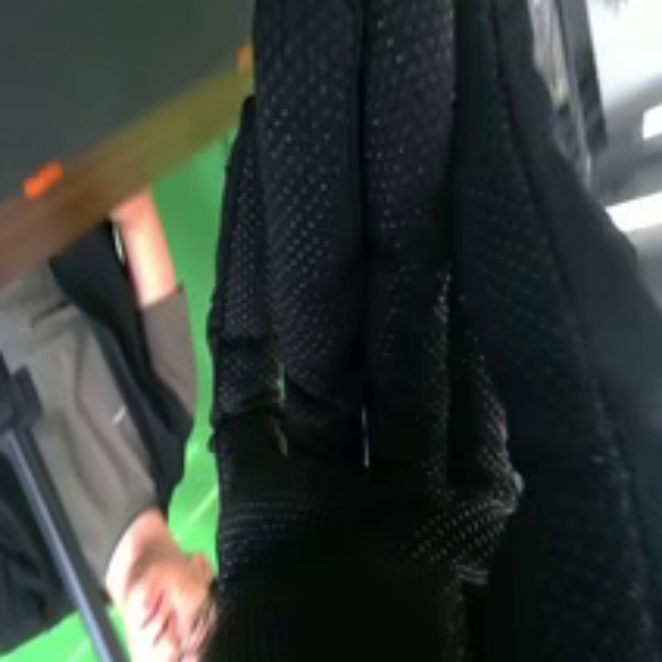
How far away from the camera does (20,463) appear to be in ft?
1.21

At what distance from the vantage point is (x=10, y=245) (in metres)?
0.28

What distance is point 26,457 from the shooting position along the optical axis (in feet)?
1.21

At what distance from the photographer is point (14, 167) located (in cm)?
21.7

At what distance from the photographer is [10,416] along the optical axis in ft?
1.17

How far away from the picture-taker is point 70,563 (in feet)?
1.28

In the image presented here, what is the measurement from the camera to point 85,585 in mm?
399

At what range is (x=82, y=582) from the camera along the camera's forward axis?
397 millimetres
